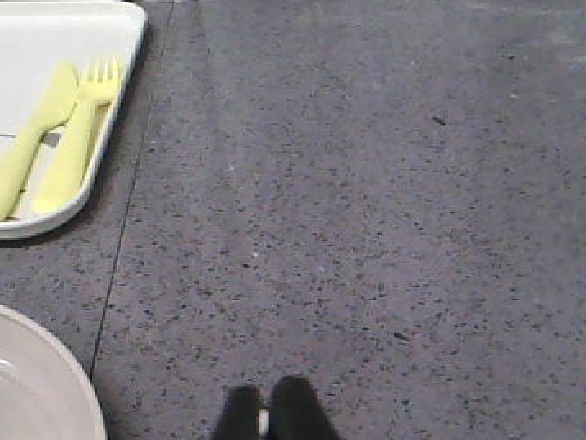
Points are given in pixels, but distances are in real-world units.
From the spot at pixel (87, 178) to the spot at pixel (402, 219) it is 0.16 m.
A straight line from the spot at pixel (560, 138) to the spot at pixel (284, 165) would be 0.15 m long.
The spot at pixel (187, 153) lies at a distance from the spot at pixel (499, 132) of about 0.17 m.
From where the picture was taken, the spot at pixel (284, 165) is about 0.43 m away.
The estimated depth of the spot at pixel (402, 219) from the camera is 0.39 m.
